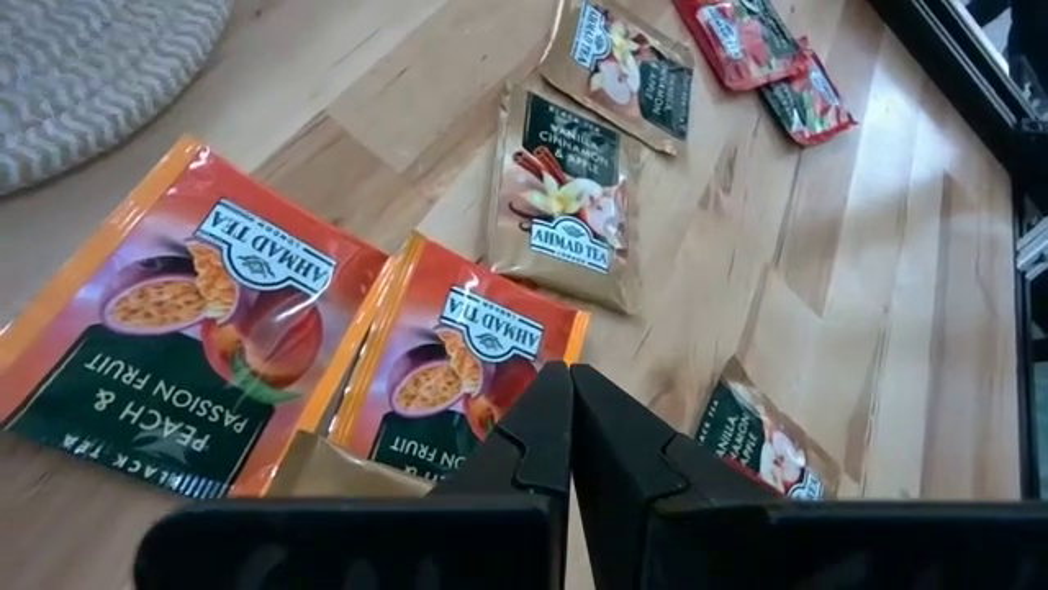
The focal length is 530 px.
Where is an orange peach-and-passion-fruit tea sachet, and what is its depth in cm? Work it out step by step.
Location: (169, 361)
Edge pixels: (109, 465), (272, 193)
Apparent span = √((272 - 109)² + (465 - 193)²) = 317 px
Actual span ≈ 7.3 cm
Distance from the camera = focal length · actual span / apparent span = 530 · 7.3 / 317 = 12.2 cm
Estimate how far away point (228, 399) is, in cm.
12.3
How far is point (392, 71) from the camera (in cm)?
17.5
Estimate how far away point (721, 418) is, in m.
0.20
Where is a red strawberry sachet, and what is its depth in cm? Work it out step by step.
Location: (803, 97)
Edge pixels: (789, 77), (829, 137)
Apparent span = √((829 - 789)² + (137 - 77)²) = 72 px
Actual span ≈ 4.1 cm
Distance from the camera = focal length · actual span / apparent span = 530 · 4.1 / 72 = 30.2 cm
